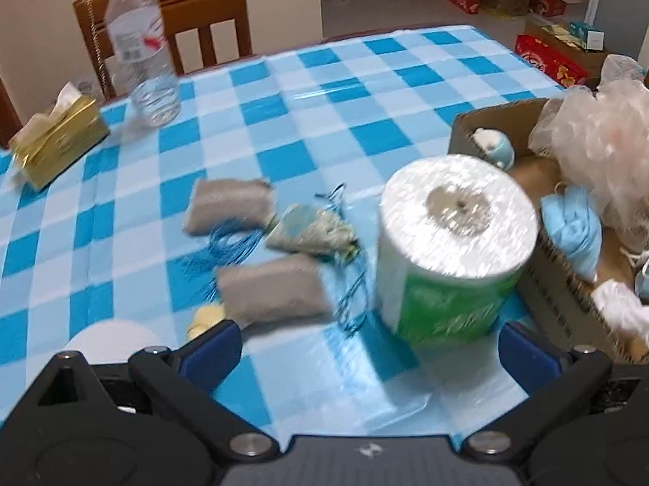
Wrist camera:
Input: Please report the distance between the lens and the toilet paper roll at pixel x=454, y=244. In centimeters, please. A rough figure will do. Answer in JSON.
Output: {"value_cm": 23}
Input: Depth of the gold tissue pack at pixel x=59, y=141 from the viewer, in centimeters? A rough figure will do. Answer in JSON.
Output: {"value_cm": 40}
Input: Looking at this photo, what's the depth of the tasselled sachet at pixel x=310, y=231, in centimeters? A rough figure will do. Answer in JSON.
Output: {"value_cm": 33}
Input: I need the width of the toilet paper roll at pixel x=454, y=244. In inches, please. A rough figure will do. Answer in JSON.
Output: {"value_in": 4}
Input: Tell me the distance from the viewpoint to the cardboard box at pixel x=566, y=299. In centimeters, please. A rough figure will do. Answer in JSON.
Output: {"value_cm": 25}
